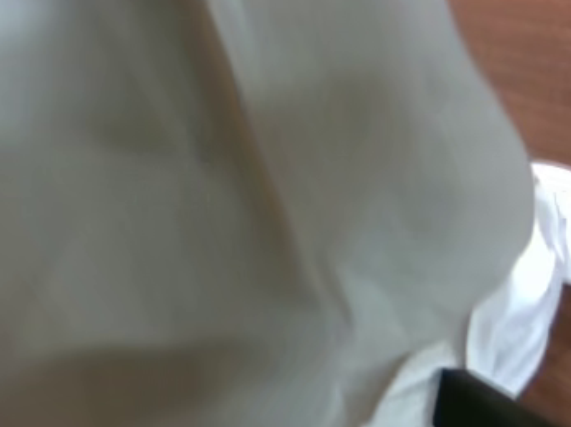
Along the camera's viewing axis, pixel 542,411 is 25 cm out.
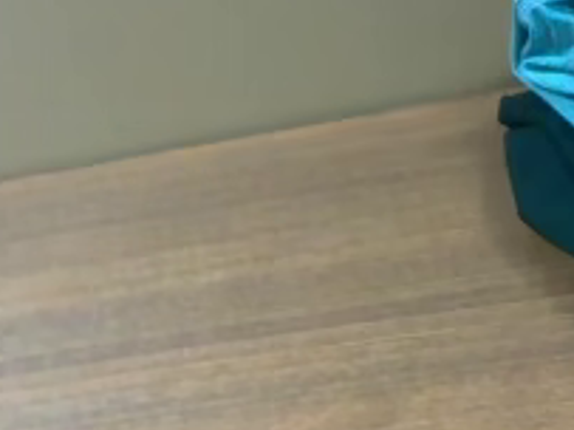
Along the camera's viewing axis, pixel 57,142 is 67 cm out.
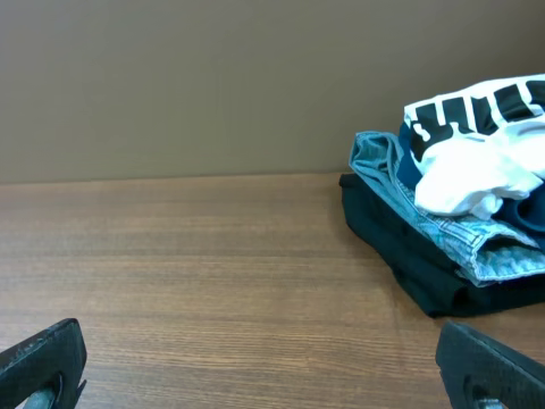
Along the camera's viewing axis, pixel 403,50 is 51 cm out.
